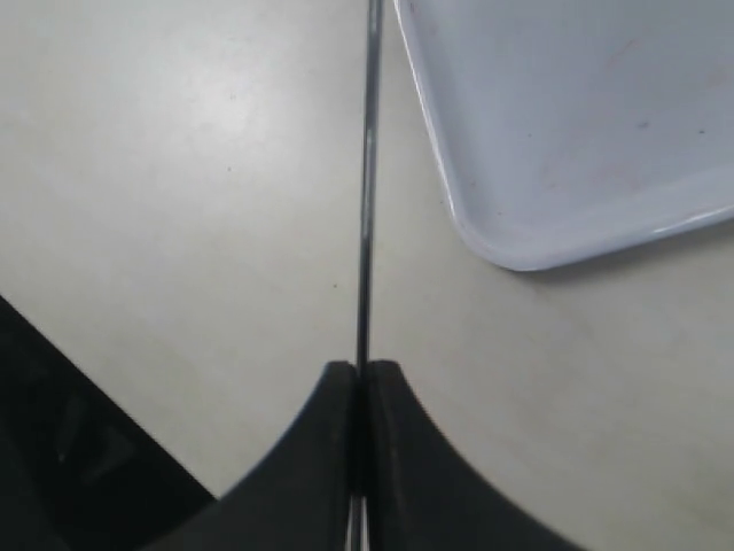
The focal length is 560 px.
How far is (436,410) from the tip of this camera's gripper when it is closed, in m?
0.115

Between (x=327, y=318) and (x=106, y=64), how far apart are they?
0.216m

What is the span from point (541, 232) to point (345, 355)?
9.8 centimetres

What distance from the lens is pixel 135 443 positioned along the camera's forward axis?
29.6 cm

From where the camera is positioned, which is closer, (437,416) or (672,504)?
(672,504)

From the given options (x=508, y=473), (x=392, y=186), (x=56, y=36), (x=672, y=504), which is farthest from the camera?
(x=56, y=36)

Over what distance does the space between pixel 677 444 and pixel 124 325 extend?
26.2 cm

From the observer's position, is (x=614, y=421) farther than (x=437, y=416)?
No

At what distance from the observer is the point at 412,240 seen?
242 mm

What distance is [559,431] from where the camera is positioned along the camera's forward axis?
20.7 cm

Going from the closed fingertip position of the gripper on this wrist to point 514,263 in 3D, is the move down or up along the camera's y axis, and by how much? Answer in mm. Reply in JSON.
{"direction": "up", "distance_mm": 28}

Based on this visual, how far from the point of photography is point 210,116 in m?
0.300

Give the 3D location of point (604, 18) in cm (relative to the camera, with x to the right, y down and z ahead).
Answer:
(9.2, -9.0, 21.9)

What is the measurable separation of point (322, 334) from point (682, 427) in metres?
0.142

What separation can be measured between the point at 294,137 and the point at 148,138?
9.6 cm

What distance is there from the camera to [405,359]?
0.236 m

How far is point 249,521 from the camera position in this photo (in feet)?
0.208

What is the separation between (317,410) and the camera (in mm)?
94

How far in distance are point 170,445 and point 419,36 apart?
228mm

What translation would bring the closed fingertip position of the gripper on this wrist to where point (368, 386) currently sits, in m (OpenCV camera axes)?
(0.001, -0.008, -0.017)

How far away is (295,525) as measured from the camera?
2.47 inches

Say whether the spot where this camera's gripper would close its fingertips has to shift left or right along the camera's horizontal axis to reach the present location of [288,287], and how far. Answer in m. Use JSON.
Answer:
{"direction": "left", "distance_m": 0.035}

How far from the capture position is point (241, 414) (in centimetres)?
26.7

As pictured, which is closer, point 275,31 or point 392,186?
point 392,186

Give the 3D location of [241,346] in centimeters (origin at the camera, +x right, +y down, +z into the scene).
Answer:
(-5.9, 4.5, 27.2)

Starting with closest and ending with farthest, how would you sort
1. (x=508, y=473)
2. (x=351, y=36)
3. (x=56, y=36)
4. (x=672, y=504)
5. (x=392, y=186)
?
1. (x=672, y=504)
2. (x=508, y=473)
3. (x=392, y=186)
4. (x=351, y=36)
5. (x=56, y=36)

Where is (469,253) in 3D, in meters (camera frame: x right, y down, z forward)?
(0.043, 0.000, 0.230)
